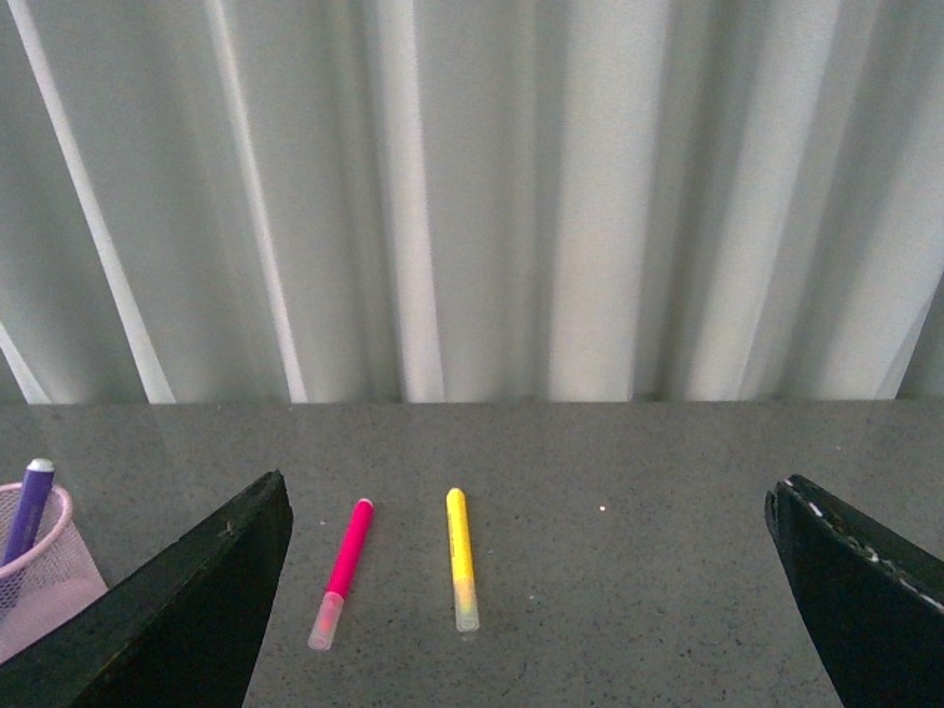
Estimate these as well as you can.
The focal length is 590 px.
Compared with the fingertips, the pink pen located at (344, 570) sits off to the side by 10.5 centimeters left.
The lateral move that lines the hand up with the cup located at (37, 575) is 26.5 centimeters left.
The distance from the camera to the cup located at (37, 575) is 34.2 centimeters.
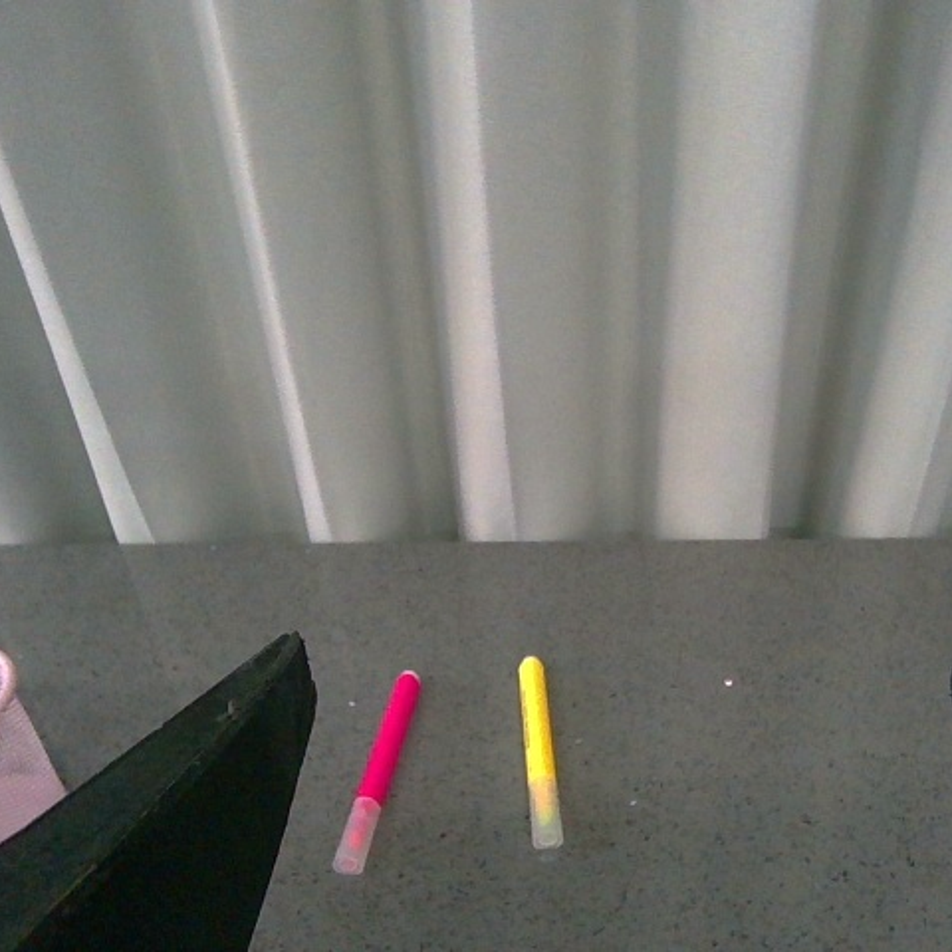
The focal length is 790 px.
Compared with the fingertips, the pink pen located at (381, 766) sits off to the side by 10.7 centimeters left.
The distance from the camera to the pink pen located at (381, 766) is 43.7 centimeters.
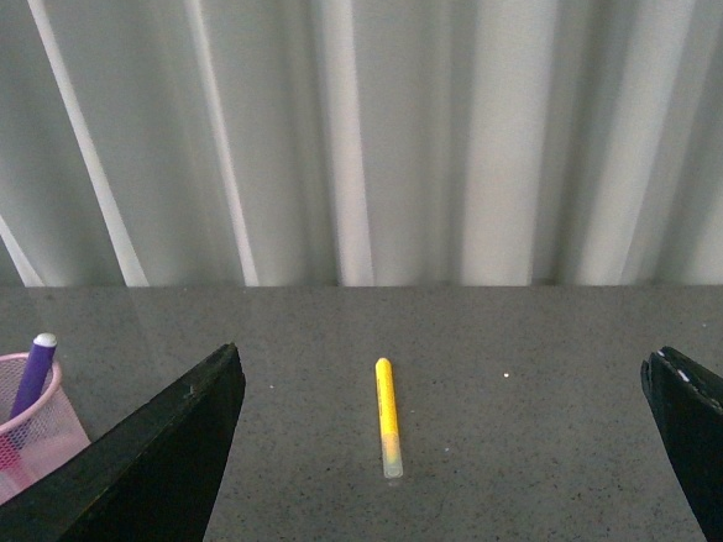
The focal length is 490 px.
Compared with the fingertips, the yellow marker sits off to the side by 1.7 centimeters left.
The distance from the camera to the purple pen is 36.1 centimeters.
